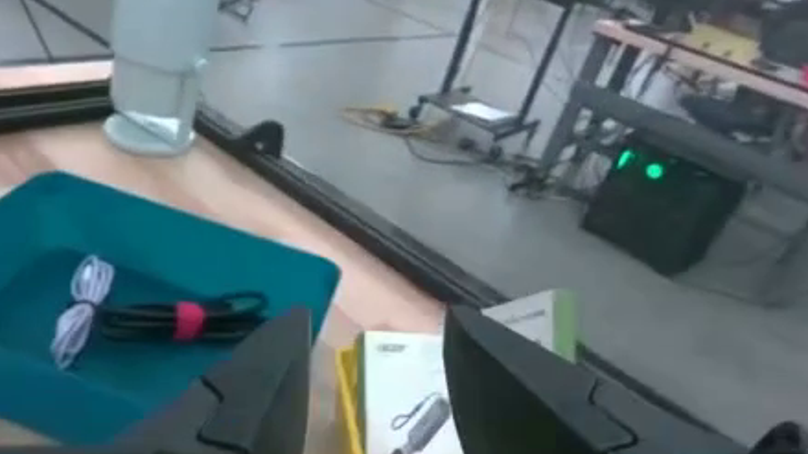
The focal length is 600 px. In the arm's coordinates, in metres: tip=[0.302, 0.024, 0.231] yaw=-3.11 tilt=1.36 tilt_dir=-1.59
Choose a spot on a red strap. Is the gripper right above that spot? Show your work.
Red strap: at (192, 313)
Spot straight below the gripper: below the picture
Offset right in the picture ≈ -0.051 m
Offset up in the picture ≈ 0.247 m
Picture right, in the arm's axes = (cos(yaw), sin(yaw)) = (cos(-3.11), sin(-3.11)) = (-1.000, -0.032)
Picture up, in the arm's axes = (-sin(yaw), cos(yaw)) = (0.032, -1.000)
Move = offset right × picture right + offset up × picture up = -0.051 × (-1.000, -0.032) + 0.247 × (0.032, -1.000) = (0.059, -0.245) m
Goal = tip + move = (0.302, 0.024) + (0.059, -0.245) = (0.361, -0.221) m
Length of the move = √(0.059² + (-0.245)²) = 0.252 m
Lined up (within 0.02 m)? 0.252 ≥ 0.02, so no
